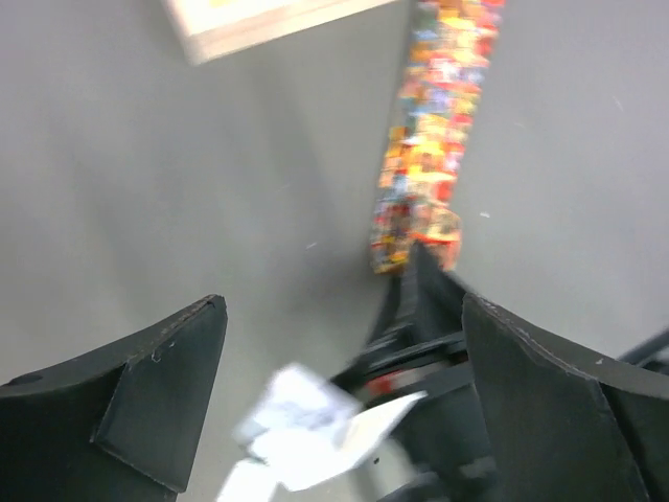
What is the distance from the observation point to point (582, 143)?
365 millimetres

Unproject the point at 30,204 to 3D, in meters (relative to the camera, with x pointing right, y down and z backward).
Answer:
(-0.183, -0.028, -0.239)

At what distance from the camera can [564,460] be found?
0.08 metres

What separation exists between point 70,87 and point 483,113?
29.0 cm

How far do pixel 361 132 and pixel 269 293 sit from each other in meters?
0.14

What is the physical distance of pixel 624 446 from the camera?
62 mm

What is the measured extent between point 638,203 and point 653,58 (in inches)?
5.32

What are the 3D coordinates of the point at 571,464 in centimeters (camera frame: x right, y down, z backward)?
(4.4, 4.1, -7.7)

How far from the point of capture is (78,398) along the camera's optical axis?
6.9 cm

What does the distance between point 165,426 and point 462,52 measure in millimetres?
313

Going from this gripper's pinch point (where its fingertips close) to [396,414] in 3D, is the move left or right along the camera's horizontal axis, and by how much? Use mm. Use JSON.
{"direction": "right", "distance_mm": 25}

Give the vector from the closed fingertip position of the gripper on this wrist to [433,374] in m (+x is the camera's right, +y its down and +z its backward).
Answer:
(0.046, 0.043, -0.055)

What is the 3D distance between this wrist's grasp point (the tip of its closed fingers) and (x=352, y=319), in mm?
170

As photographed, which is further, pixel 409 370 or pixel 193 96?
pixel 193 96

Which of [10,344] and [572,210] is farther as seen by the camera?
[572,210]

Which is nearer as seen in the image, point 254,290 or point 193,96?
point 193,96

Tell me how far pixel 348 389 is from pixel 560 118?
297 millimetres

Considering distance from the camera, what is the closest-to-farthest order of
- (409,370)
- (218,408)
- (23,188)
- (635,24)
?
(409,370)
(23,188)
(218,408)
(635,24)

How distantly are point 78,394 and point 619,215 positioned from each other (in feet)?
1.49

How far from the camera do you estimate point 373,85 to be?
0.30 metres

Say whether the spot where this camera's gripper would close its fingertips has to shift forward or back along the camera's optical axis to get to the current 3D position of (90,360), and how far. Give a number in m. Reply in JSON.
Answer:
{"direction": "back", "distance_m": 0.061}

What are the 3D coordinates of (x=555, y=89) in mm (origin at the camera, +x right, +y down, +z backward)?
(186, -140, -349)

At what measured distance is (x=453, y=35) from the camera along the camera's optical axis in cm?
30.1

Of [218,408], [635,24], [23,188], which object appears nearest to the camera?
[23,188]

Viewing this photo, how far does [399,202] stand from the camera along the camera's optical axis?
12.20 inches

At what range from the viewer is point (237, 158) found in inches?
10.77

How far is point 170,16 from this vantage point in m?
0.25
